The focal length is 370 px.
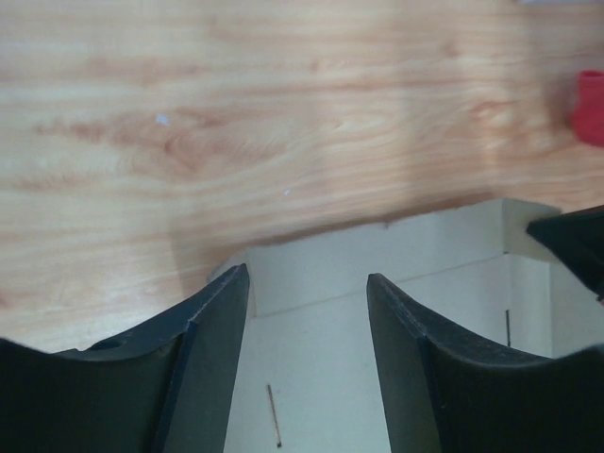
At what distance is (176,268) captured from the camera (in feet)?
0.949

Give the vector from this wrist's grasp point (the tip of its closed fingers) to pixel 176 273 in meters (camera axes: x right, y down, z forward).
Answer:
(-0.102, 0.016, 0.140)

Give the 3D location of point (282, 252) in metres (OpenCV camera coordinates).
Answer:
(-0.021, 0.019, 0.310)

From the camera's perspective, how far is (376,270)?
0.336 m

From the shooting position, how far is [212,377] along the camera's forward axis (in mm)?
98

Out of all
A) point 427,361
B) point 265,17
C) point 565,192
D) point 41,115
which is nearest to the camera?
point 427,361

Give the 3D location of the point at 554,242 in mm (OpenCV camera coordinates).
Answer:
(202, 10, 299)

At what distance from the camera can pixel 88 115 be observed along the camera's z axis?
10.50 inches

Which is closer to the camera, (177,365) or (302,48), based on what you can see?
(177,365)

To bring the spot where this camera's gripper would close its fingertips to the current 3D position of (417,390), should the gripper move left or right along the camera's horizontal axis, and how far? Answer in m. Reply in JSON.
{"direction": "right", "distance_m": 0.024}

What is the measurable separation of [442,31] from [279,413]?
1.287ft

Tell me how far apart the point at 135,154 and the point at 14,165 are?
0.078 meters

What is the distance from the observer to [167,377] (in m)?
0.067

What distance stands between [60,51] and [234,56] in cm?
12.4

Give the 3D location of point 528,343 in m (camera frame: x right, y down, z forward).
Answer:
(0.232, 0.120, 0.383)

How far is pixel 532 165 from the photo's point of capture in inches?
16.03

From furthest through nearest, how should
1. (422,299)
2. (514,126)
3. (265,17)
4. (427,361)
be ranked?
(514,126), (422,299), (265,17), (427,361)

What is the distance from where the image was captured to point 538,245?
32.2 cm

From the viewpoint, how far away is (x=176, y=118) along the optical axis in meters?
0.286

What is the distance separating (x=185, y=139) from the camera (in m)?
0.289

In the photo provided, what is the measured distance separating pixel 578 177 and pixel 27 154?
546 millimetres

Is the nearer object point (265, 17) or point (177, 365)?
point (177, 365)

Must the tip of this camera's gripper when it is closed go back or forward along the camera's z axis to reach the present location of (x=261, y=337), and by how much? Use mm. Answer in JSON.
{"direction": "forward", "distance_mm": 158}

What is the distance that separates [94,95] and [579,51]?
512mm

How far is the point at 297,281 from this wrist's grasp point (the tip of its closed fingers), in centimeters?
16.7

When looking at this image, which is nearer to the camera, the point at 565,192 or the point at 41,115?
the point at 41,115

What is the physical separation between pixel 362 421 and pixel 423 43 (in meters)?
0.366
